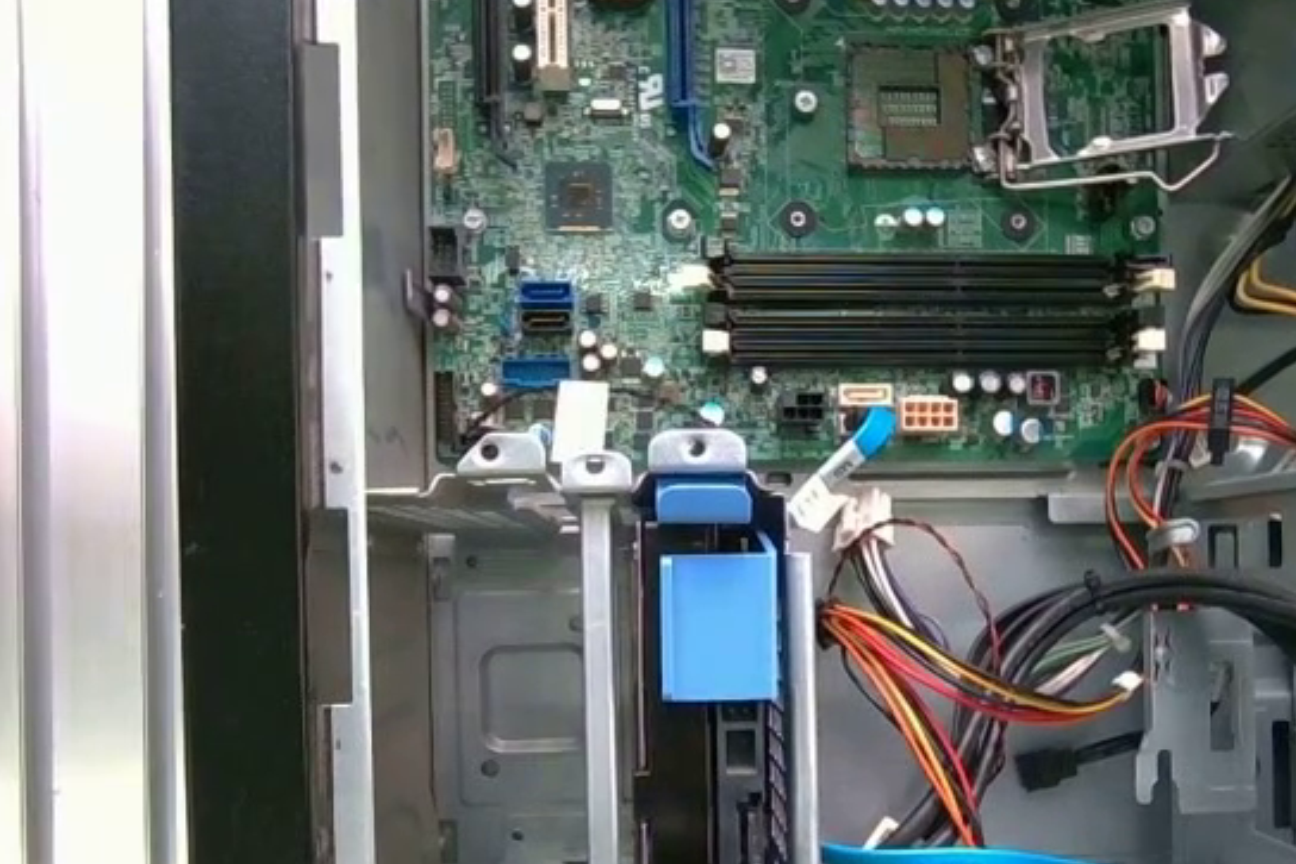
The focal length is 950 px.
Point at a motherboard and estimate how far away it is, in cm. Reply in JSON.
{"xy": [723, 203], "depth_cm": 30.7}
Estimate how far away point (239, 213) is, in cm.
14.5
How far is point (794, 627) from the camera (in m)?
0.178
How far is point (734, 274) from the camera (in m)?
0.300
